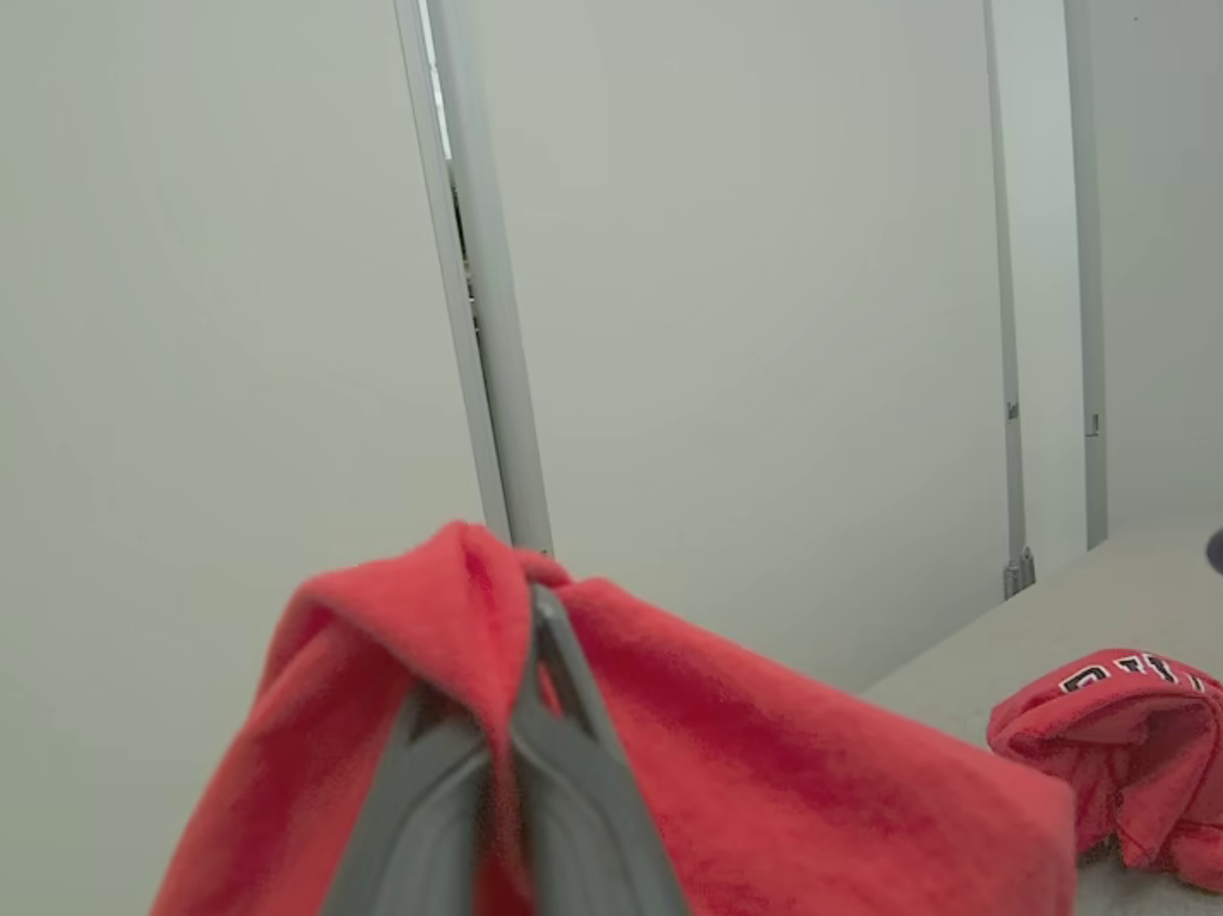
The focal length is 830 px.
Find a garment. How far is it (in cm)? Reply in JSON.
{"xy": [1127, 723], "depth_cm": 42.6}
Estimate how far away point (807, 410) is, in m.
1.08
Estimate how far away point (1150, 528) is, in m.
1.02
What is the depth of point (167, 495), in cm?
60.2
